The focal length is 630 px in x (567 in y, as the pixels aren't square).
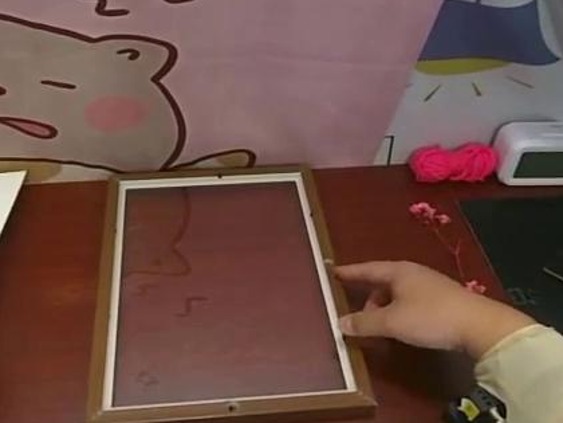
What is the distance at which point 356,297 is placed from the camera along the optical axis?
0.631 m

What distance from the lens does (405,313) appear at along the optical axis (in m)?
0.522

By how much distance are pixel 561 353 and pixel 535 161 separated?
36.2 cm

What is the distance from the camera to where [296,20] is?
22.94 inches

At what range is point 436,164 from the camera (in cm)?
76.0

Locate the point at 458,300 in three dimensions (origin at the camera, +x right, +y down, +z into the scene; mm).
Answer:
(138, 76, 512)

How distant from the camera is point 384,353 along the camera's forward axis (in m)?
0.599

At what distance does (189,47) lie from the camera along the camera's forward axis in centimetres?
59.9

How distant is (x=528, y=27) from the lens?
633 mm

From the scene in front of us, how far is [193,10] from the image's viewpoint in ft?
1.843

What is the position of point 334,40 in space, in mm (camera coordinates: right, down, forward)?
(51, -185, 608)

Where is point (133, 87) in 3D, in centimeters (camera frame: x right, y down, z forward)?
(-15.4, -14.3, 63.8)

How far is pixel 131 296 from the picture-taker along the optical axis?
0.981m

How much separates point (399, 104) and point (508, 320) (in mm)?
311
